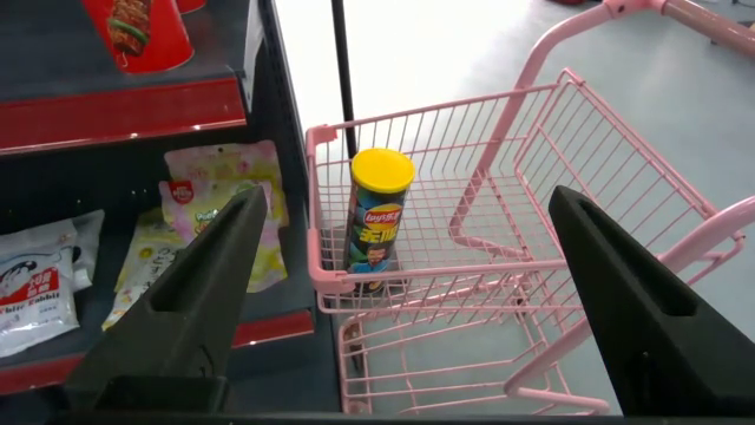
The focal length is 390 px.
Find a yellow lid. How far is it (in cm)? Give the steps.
Location: (381, 165)
Endpoints: (352, 171), (414, 171)
Span in pixels = 414 - 352 = 62 px
Real span ~ 6.6 cm
Depth = focal length * real span / span in pixels = 390 * 6.6 / 62 = 41.5 cm
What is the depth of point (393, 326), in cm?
113.7
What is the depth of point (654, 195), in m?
1.491
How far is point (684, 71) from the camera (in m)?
2.197
